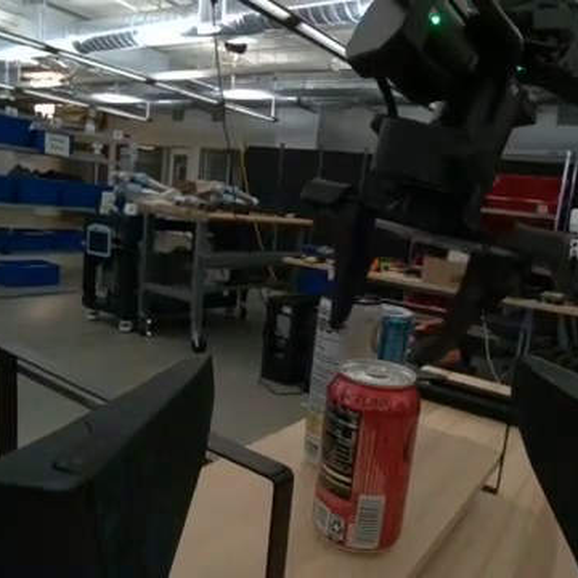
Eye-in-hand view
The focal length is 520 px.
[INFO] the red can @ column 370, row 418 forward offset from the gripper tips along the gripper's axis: 8 in
